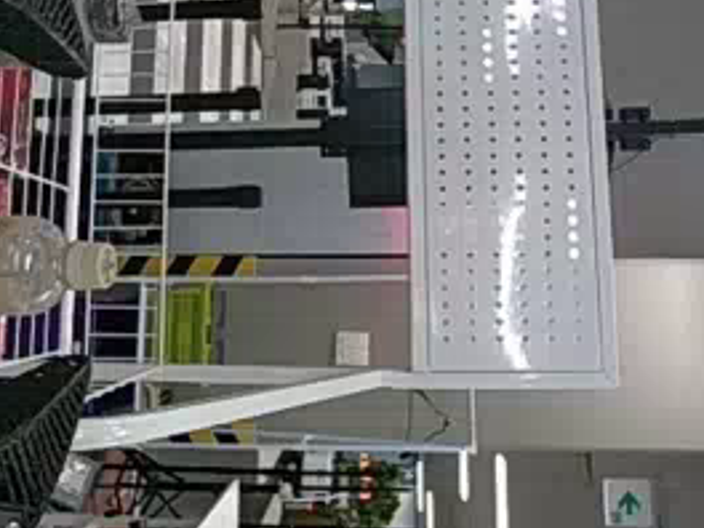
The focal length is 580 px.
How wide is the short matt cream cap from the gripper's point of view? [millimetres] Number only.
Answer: 31
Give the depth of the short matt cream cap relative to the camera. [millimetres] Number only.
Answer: 359
